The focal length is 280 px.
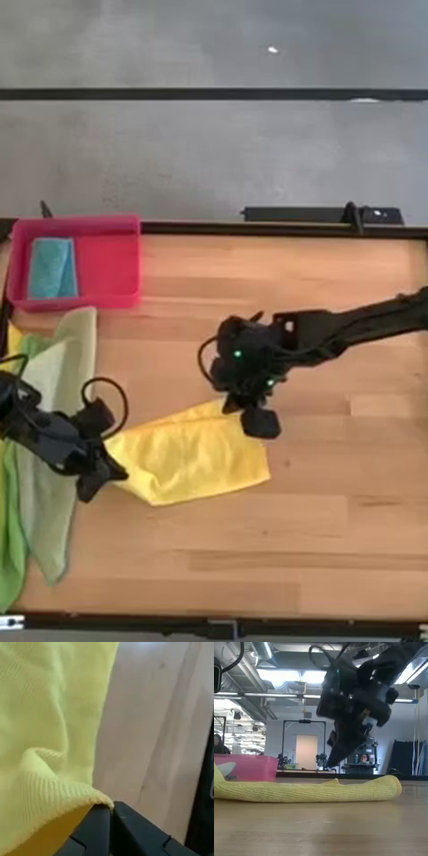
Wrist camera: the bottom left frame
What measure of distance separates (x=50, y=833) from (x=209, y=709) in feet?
1.12

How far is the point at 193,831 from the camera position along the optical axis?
1.042ft

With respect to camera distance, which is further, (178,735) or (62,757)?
(178,735)

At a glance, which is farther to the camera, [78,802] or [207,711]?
[207,711]

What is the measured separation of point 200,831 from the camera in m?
0.32

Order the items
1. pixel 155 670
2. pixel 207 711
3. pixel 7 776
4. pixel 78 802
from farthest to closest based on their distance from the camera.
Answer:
1. pixel 207 711
2. pixel 155 670
3. pixel 7 776
4. pixel 78 802

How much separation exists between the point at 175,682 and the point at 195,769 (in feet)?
0.35

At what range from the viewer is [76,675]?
22.4 centimetres

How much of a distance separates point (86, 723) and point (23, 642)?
74 mm

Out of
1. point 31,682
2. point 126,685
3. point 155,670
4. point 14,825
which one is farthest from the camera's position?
point 155,670

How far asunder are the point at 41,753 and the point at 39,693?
0.04 metres

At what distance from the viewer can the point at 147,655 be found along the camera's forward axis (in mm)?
309

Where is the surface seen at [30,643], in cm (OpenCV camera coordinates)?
(-5.2, -7.0, 18.9)

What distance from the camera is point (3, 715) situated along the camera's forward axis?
6.66 inches

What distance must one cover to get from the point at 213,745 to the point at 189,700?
0.229ft

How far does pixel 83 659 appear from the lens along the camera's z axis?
0.23 m

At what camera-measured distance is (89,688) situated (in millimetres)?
231

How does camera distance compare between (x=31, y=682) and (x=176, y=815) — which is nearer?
(x=31, y=682)

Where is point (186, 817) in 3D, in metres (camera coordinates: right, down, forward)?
(0.087, 0.076, 0.316)

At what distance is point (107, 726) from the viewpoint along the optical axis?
244mm

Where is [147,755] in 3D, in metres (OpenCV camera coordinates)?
(0.039, 0.006, 0.281)

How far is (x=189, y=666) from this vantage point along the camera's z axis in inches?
14.84
